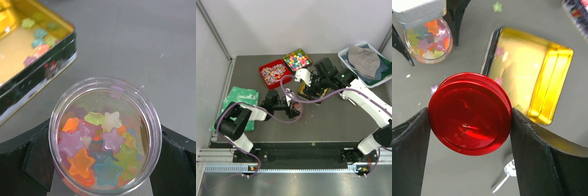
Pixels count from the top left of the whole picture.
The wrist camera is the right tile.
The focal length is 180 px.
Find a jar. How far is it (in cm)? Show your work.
Position in the image: (427, 38)
Edges: (408, 50), (452, 36)
Span in pixels = √((452 − 408)² + (50 − 36)²) = 46 px
True span ≈ 6.6 cm
Depth = focal length × true span / span in pixels = 180 × 6.6 / 46 = 25.8 cm
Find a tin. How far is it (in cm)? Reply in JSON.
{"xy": [530, 72], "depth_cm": 41.1}
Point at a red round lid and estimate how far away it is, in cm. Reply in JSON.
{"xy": [470, 113], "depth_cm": 13.0}
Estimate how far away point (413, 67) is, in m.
0.36
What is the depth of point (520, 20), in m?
0.39
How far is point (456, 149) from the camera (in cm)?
14.2
